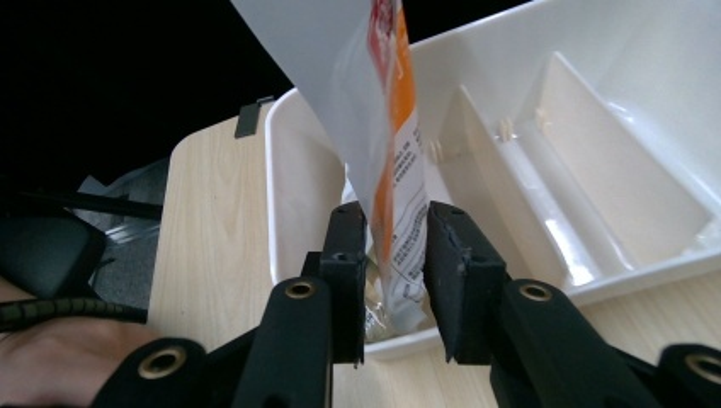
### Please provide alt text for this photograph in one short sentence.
A black gripper holds a printed plastic package above a white divided container.

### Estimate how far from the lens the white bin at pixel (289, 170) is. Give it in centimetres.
20.5

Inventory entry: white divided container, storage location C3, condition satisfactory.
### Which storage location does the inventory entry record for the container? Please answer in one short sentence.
The recorded storage location is C3.

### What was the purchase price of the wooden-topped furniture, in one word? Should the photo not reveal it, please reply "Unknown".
Unknown

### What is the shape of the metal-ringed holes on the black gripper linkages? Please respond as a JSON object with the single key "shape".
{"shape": "circular"}

